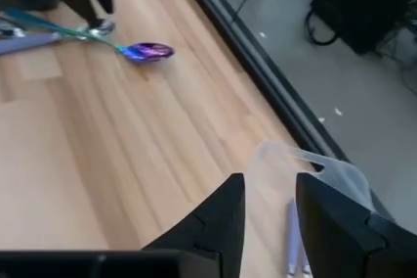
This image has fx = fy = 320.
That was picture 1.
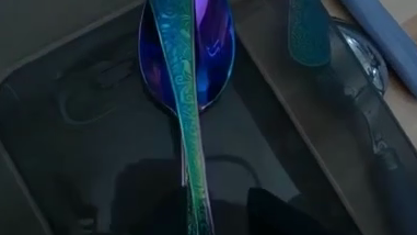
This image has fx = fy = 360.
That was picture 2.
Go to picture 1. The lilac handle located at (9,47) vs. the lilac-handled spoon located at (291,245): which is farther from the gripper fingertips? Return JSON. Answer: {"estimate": "lilac handle"}
